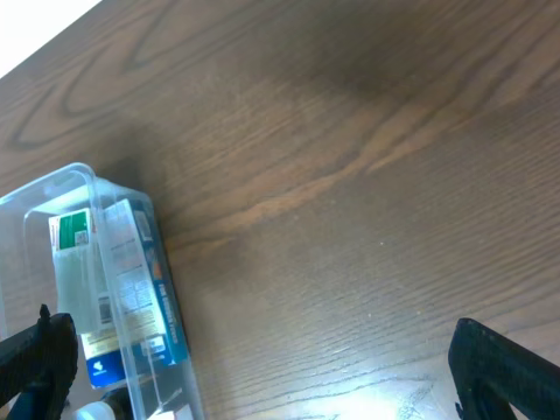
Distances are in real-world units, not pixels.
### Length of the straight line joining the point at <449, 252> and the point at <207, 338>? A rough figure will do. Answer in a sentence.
As the crow flies, the point at <449, 252> to the point at <207, 338> is 9 inches.

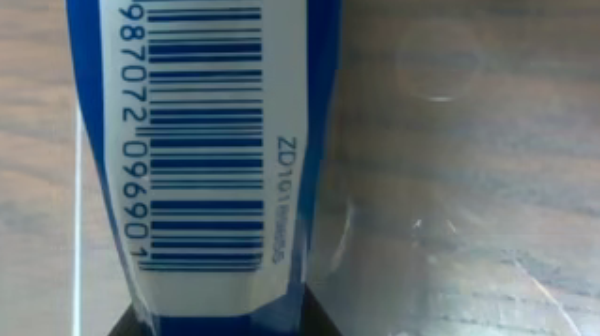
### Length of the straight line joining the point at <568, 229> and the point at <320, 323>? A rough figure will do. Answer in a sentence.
As the crow flies, the point at <568, 229> to the point at <320, 323> is 4 inches.

